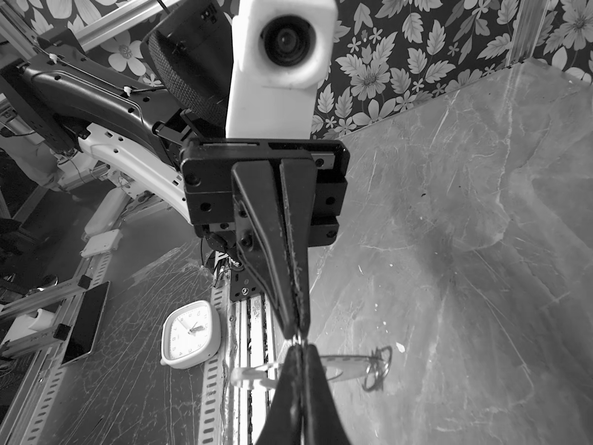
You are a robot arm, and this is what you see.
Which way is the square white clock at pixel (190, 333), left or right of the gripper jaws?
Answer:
left
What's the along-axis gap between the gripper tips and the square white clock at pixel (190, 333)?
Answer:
roughly 23.7 cm
